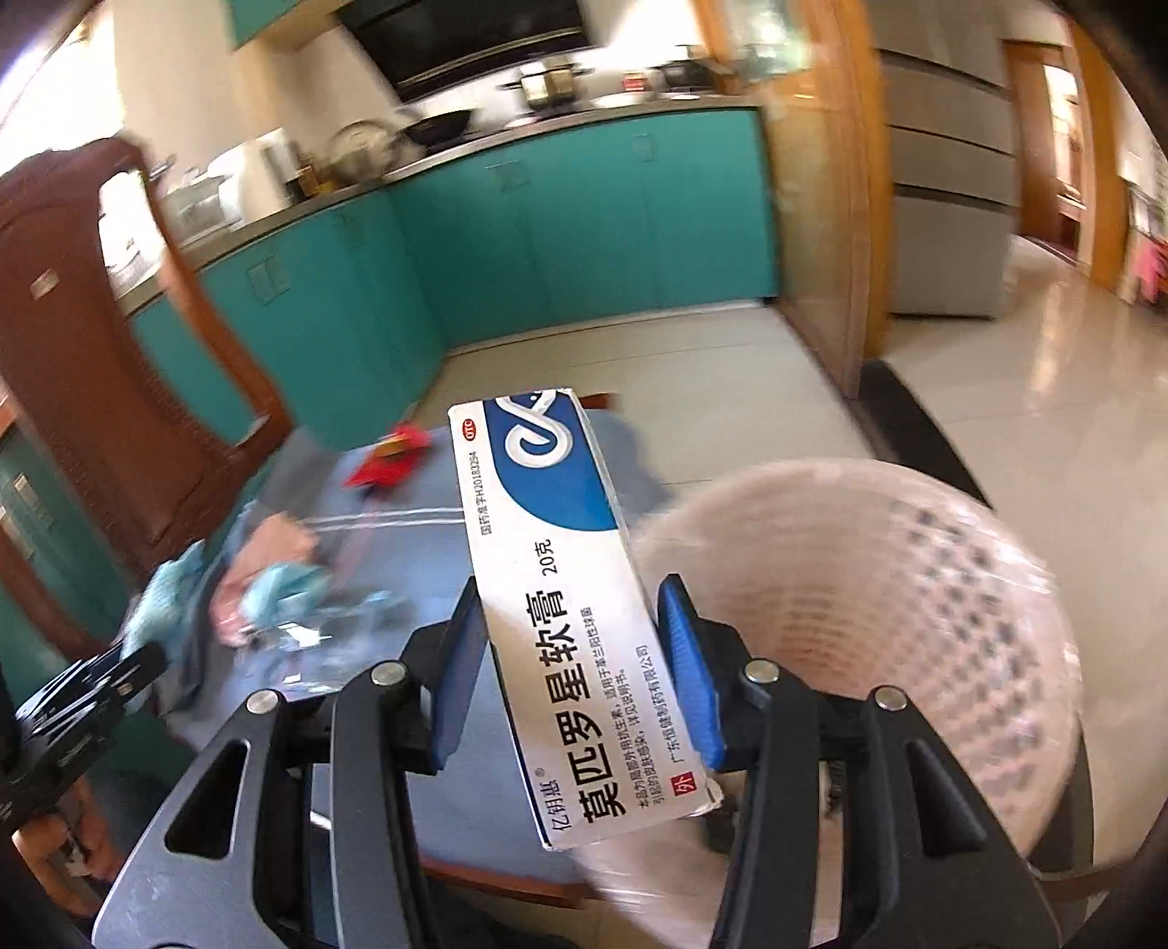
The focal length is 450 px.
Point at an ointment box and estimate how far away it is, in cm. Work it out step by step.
Position in the image: (563, 585)
Endpoints: (488, 634), (643, 592)
Size in the image = sqrt((643 - 488)^2 + (634 - 592)^2) = 161 px
Physical size ≈ 3.9 cm
Depth = focal length * physical size / size in the image = 450 * 3.9 / 161 = 10.9 cm
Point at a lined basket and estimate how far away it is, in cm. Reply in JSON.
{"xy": [877, 585], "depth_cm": 27.2}
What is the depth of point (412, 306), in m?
1.450
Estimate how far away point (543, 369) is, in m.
1.482
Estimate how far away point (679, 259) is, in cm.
140.8
